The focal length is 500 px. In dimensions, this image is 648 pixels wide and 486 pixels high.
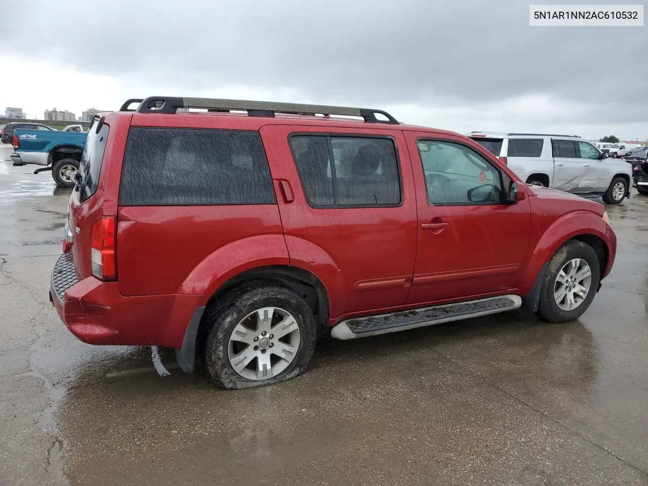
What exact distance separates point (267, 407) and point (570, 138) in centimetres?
1233

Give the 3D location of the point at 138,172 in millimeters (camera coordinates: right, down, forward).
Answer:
(-1080, -409, 2932)

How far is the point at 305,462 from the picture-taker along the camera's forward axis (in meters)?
2.62

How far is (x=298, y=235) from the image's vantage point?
3.30 meters

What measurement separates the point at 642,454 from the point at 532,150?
34.9 feet

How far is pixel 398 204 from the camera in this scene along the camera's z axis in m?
3.66

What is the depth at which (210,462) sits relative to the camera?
2596 mm

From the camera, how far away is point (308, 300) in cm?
361

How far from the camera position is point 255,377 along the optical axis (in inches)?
133

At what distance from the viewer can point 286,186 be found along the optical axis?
331cm

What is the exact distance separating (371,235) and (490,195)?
1254 millimetres

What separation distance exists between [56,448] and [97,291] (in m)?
0.85

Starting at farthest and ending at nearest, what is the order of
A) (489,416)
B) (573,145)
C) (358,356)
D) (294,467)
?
(573,145) → (358,356) → (489,416) → (294,467)

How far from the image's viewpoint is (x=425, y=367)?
3.77 meters

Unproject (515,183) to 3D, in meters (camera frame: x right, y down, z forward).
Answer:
(1.58, -0.50, 4.15)

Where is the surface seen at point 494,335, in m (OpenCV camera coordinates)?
(1.52, 0.82, 4.47)

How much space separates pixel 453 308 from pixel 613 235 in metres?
2.00

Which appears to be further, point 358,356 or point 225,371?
point 358,356

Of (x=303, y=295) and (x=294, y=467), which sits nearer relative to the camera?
(x=294, y=467)

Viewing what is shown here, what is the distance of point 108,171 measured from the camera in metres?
2.88

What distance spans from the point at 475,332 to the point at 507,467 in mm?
2000

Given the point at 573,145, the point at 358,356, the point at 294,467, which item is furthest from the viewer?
the point at 573,145

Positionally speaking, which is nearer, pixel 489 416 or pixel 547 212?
pixel 489 416
